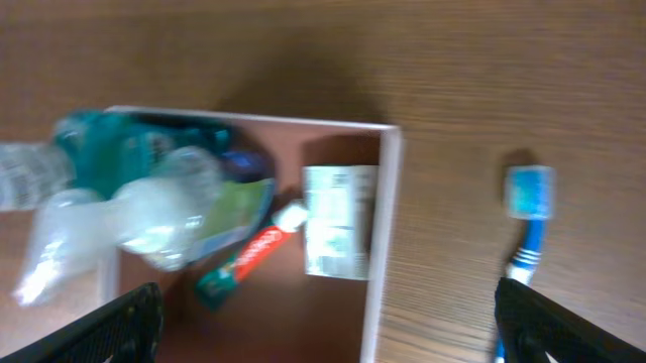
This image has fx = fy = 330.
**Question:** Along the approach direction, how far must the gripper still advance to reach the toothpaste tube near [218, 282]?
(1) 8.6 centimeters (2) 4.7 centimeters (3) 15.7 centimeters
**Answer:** 3

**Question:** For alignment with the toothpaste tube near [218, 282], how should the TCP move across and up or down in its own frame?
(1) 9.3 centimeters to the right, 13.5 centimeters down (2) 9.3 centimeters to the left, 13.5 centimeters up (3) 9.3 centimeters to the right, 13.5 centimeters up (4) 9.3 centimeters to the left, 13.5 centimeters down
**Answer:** 4

